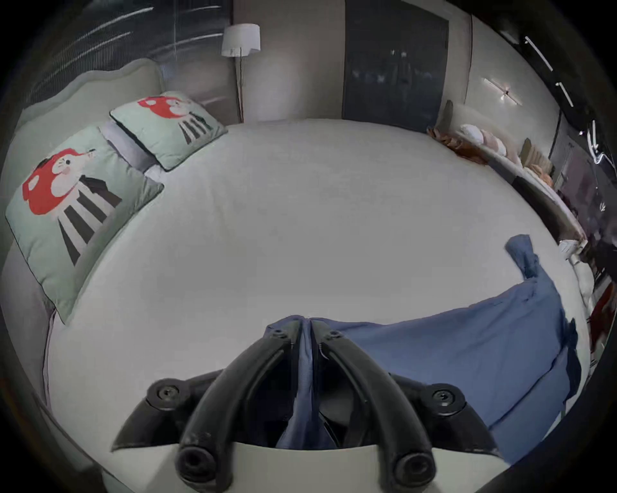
Which of the spot at pixel x=389, y=187 and the spot at pixel x=450, y=171 is at the greater distance from the camera? Answer: That's the spot at pixel x=450, y=171.
What depth would a depth sensor at the camera report for the spot at pixel x=433, y=216? Answer: I'd say 28.3 cm.
Camera-to-spot at pixel x=400, y=289 range? Answer: Depth: 19.2 cm.
Please report the distance between the lens and the spot at pixel x=415, y=146. Answer: Roughly 58.9 cm from the viewpoint.
Find the distance between the spot at pixel x=354, y=152 and the camera. Answer: 47.0 cm.
